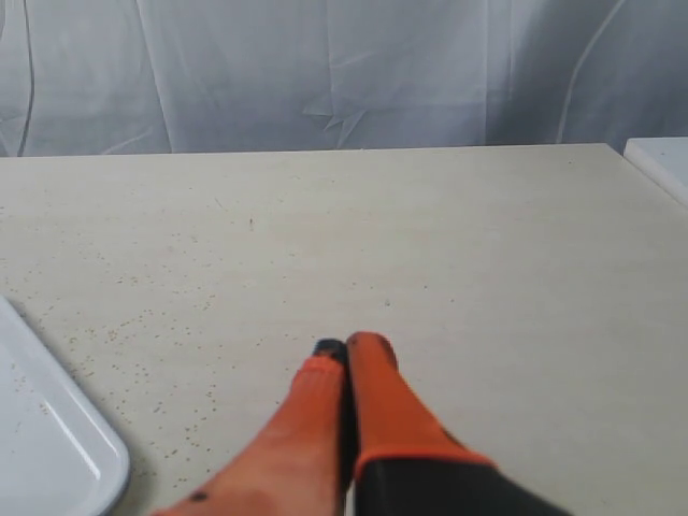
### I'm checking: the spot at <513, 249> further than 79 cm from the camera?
nope

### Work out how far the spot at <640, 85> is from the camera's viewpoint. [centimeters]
69.8

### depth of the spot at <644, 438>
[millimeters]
316

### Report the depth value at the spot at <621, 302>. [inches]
16.1

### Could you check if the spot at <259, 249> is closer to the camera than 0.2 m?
nope

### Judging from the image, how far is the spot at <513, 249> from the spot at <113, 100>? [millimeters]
533

